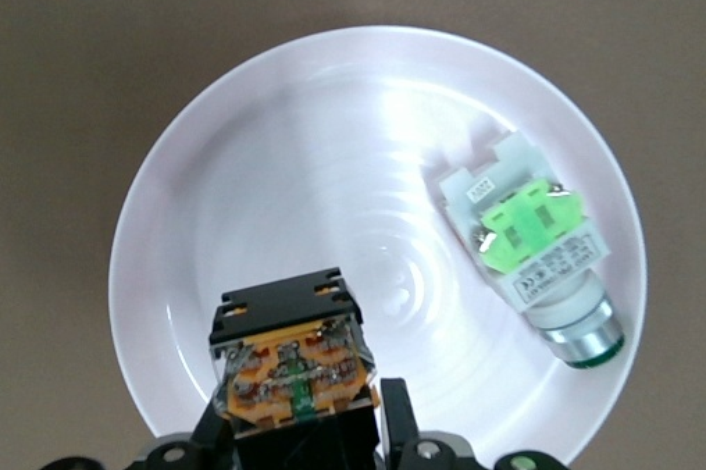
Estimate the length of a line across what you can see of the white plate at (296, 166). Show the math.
Physical size ~ 17.7 cm
Edge pixels: (122, 216), (645, 264)
Size in the image = sqrt((645 - 122)**2 + (264 - 216)**2) = 525 px
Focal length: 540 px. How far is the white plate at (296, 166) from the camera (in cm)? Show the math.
Depth = focal length * physical size / size in the image = 540 * 17.7 / 525 = 18.2 cm
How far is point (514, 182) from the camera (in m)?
0.18
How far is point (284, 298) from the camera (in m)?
0.14
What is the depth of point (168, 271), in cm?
19.0
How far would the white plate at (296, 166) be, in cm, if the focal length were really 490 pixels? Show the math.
Depth = focal length * physical size / size in the image = 490 * 17.7 / 525 = 16.5 cm
